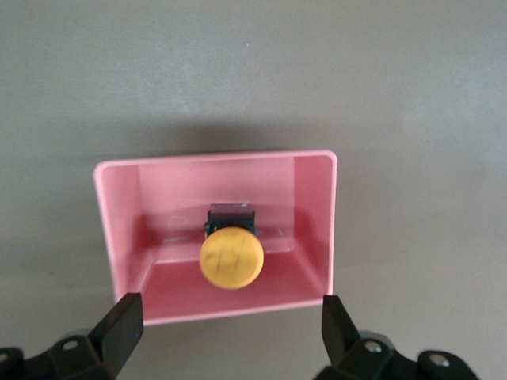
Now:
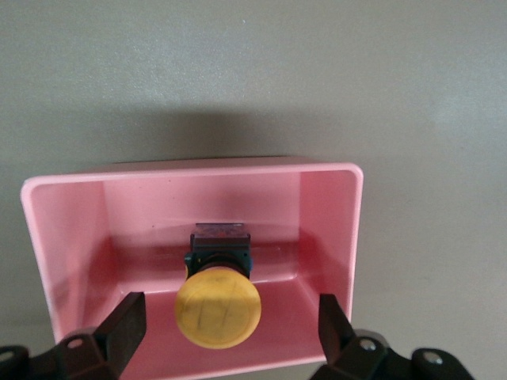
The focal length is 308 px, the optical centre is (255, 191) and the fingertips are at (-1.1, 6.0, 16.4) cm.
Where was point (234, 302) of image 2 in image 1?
[244, 251]
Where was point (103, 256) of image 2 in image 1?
[140, 230]
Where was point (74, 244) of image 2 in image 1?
[124, 216]
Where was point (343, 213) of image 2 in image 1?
[324, 190]
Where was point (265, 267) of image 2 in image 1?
[267, 241]
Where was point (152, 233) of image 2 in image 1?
[176, 213]
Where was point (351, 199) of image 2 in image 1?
[329, 179]
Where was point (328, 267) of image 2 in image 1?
[316, 237]
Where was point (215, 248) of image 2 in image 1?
[227, 219]
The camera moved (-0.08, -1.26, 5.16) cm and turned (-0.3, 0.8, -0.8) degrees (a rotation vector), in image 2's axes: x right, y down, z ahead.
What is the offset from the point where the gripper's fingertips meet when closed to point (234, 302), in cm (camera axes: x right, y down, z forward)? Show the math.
In image 1: (244, 251)
Lens distortion: small
With the camera's turn undone = (244, 251) rotated by (0.3, -0.8, 0.8) degrees = (239, 249)
Disparity in y = 249 - 302 = -53 px
Pixels from centre = 249 - 191 = 58 px
Depth = (focal length * move down - pixels from centre * move ahead) / disparity = (308 * (-1.26) - 58 * 5.16) / (-53) = (-388.08 - 299.28) / (-53) = -687.36 / (-53) = 13.0 cm
Right of the camera = (x - centre x) * depth / focal length = (234 - 255) * 13.0 / 308 = -0.9 cm
Down from the camera = (y - centre y) * depth / focal length = (302 - 191) * 13.0 / 308 = 4.7 cm
From the fingertips = (right, down, depth) - fingertips = (-0.9, 4.7, 13.0) - (-1.1, 6.0, 16.4) = (0.2, -1.3, -3.4) cm
Is that point where the fingertips would close? maybe
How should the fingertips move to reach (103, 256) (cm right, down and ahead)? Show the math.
In image 1: (140, 230)
Lens distortion: small
With the camera's turn undone = (140, 230) rotated by (0.3, -0.8, 0.8) degrees = (135, 227)
Disparity in x = 135 - 103 = 32 px
Pixels from centre = 135 - 255 = -120 px
Depth = (focal length * move right - pixels from centre * move ahead) / disparity = (308 * (-0.08) - (-120) * 5.16) / 32 = (-24.64 - (-619.2)) / 32 = 594.56 / 32 = 18.6 cm
Right of the camera = (x - centre x) * depth / focal length = (103 - 255) * 18.6 / 308 = -9.2 cm
Down from the camera = (y - centre y) * depth / focal length = (256 - 191) * 18.6 / 308 = 3.9 cm
From the fingertips = (right, down, depth) - fingertips = (-9.2, 3.9, 18.6) - (-1.1, 6.0, 16.4) = (-8.1, -2.1, 2.2) cm
Is that point where the fingertips would close? no
